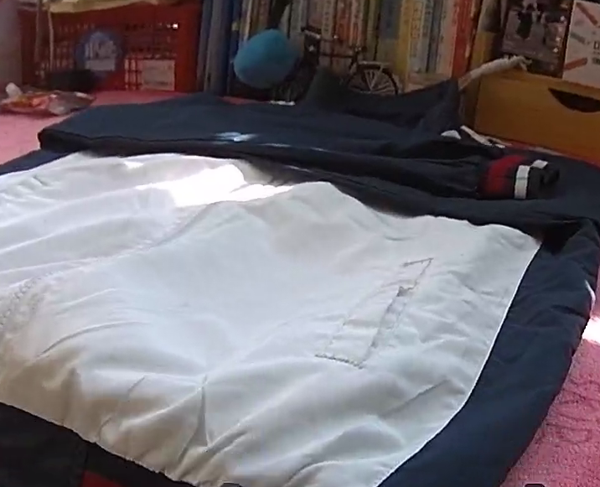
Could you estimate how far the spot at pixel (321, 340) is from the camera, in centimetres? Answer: 23.2 cm
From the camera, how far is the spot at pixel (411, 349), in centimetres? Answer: 23.3 cm
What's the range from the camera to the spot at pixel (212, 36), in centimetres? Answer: 81.1 cm
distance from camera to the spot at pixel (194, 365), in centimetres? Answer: 21.9 cm
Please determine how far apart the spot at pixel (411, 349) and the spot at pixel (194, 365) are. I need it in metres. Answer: 0.081 m
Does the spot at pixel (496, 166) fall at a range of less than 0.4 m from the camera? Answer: no
